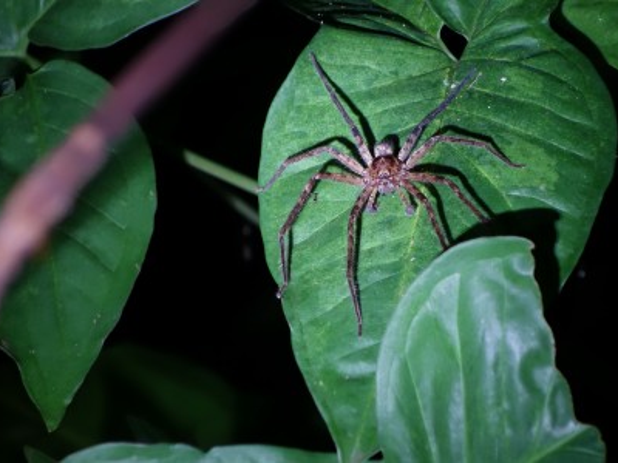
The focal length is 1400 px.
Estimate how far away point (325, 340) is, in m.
0.477
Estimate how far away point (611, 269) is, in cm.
73.8
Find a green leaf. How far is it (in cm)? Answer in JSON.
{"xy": [73, 250], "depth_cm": 48.5}
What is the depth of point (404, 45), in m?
0.505
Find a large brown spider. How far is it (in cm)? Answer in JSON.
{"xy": [377, 179], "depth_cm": 52.3}
